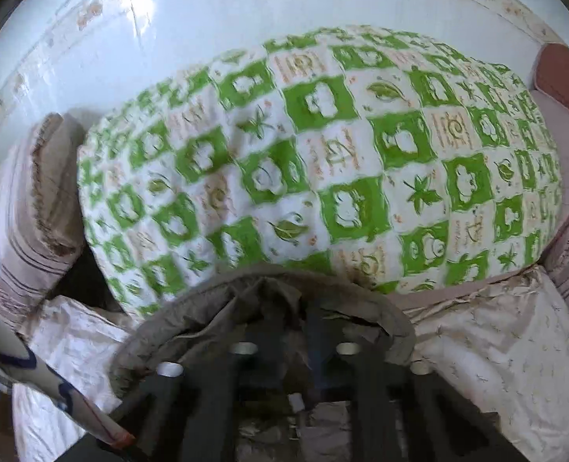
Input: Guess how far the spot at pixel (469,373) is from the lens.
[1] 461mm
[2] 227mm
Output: [2] 227mm
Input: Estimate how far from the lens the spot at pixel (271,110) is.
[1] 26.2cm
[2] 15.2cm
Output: [2] 15.2cm
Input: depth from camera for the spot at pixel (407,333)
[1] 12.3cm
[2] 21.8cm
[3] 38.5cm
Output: [1] 12.3cm
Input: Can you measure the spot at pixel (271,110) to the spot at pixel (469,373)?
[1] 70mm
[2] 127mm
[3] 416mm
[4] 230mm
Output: [3] 416mm
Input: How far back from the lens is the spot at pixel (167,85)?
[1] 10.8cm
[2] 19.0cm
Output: [2] 19.0cm
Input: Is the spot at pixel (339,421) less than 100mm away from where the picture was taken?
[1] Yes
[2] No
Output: [2] No
